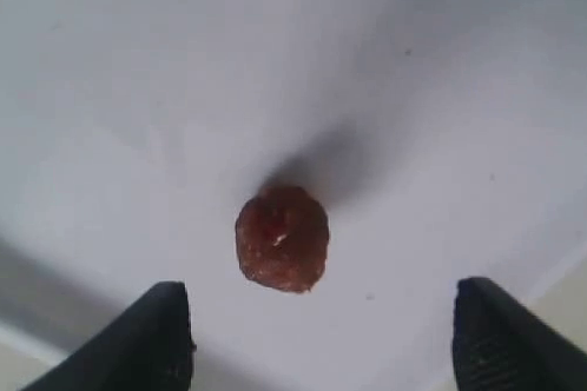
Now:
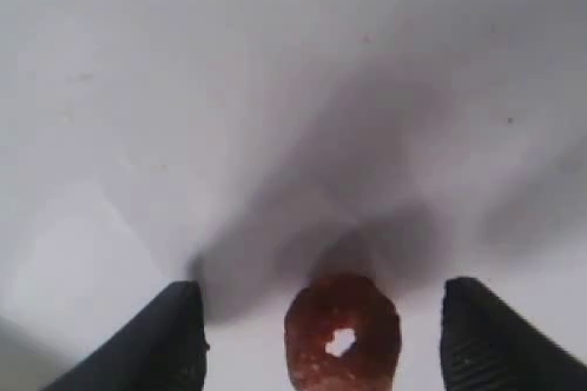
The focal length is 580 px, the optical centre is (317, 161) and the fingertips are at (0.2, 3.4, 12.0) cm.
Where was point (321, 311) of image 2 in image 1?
[263, 213]
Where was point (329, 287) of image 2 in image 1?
[270, 195]
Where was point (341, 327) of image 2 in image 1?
[279, 224]
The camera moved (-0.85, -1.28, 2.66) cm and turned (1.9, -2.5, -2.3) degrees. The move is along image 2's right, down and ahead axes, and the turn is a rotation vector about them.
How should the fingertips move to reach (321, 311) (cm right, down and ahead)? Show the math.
In image 1: (263, 213)
Lens distortion: small
With the camera's turn undone = (263, 213) rotated by (-1.9, 2.5, 2.3) degrees = (286, 231)
Parallax in y = 231 - 311 = -80 px
Pixels from centre = 231 - 161 = 70 px
Depth = (focal length * move down - pixels from centre * move ahead) / parallax = (580 * (-1.28) - 70 * 2.66) / (-80) = (-742.4 - 186.2) / (-80) = -928.6 / (-80) = 11.6 cm
Right of the camera = (x - centre x) * depth / focal length = (321 - 317) * 11.6 / 580 = 0.1 cm
Down from the camera = (y - centre y) * depth / focal length = (311 - 161) * 11.6 / 580 = 3.0 cm
From the fingertips = (right, down, depth) - fingertips = (0.1, 3.0, 11.6) - (0.2, 3.4, 12.0) = (-0.1, -0.4, -0.4) cm
If I closed now, would that point be between the fingertips? yes
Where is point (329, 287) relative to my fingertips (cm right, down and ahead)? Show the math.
In image 1: (270, 195)
Lens distortion: small
With the camera's turn undone = (270, 195) rotated by (-1.9, 2.5, 2.3) degrees = (294, 213)
Parallax in y = 213 - 287 = -74 px
Pixels from centre = 213 - 161 = 52 px
Depth = (focal length * move down - pixels from centre * move ahead) / parallax = (580 * (-1.28) - 52 * 2.66) / (-74) = (-742.4 - 138.32) / (-74) = -880.72 / (-74) = 11.9 cm
Right of the camera = (x - centre x) * depth / focal length = (329 - 317) * 11.9 / 580 = 0.2 cm
Down from the camera = (y - centre y) * depth / focal length = (287 - 161) * 11.9 / 580 = 2.6 cm
From the fingertips = (right, down, depth) - fingertips = (0.2, 2.6, 11.9) - (0.2, 3.4, 12.0) = (0.0, -0.8, -0.1) cm
If I closed now, would that point be between the fingertips? yes
